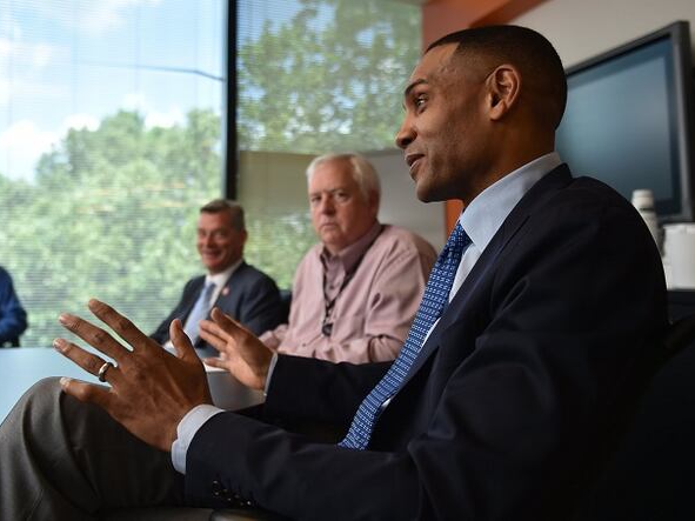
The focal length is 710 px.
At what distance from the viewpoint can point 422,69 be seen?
1.25m

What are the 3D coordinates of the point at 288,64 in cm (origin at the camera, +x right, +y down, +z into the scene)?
(-41, -137, 495)

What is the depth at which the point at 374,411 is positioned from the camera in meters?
1.17

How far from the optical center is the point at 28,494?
4.11 feet

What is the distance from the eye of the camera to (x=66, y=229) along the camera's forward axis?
4.54m

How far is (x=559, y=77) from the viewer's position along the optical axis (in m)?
1.23

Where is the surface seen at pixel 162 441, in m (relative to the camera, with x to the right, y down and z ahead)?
(-0.27, 0.26, 1.03)

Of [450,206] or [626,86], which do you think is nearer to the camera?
[626,86]

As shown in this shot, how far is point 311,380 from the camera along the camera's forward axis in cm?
156

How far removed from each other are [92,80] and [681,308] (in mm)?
3906

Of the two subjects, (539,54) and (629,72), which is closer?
(539,54)

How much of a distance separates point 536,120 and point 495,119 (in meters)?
0.08

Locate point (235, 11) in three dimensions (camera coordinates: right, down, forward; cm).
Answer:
(-77, -172, 487)

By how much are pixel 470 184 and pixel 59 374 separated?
1.27m

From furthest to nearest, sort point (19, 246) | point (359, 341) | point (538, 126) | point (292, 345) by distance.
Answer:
1. point (19, 246)
2. point (292, 345)
3. point (359, 341)
4. point (538, 126)

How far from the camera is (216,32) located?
4884 mm

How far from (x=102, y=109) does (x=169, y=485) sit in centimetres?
368

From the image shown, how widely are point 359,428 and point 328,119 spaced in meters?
4.04

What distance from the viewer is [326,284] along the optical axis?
2.82 meters

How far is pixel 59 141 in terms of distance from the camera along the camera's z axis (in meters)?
4.53

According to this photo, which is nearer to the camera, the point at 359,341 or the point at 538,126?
the point at 538,126

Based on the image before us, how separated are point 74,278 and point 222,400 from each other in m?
3.40

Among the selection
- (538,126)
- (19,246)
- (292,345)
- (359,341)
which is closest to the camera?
(538,126)
